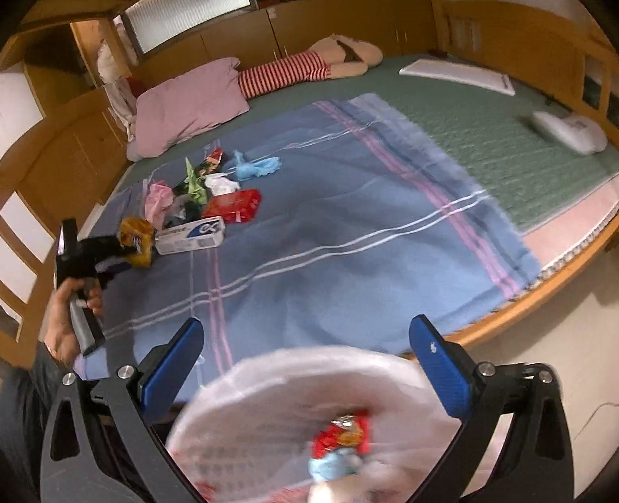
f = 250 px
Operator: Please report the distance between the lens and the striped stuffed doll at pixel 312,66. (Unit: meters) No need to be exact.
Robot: The camera is separated from the striped stuffed doll at pixel 312,66 by 0.87 meters.
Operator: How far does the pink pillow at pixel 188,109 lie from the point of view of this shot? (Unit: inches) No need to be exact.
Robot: The pink pillow at pixel 188,109 is at a depth of 30 inches.
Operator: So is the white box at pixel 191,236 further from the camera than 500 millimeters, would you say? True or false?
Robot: False
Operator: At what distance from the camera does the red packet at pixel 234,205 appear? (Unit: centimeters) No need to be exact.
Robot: The camera sees the red packet at pixel 234,205 at a depth of 38 centimeters.
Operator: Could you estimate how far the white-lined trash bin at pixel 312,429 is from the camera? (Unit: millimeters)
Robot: From the lens, the white-lined trash bin at pixel 312,429 is about 283 millimeters away.
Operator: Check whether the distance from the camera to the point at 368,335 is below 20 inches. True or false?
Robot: True
